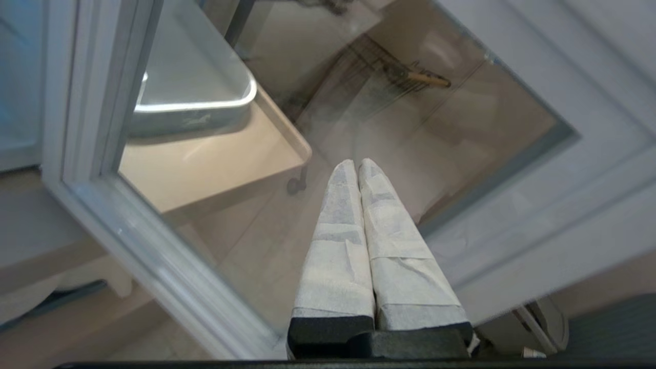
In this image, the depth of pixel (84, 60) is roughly 0.257m.
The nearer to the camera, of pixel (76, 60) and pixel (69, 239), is pixel (76, 60).
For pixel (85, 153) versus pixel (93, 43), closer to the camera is pixel (93, 43).
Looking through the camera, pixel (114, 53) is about 0.261m away.
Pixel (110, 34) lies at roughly 0.248m from the camera.
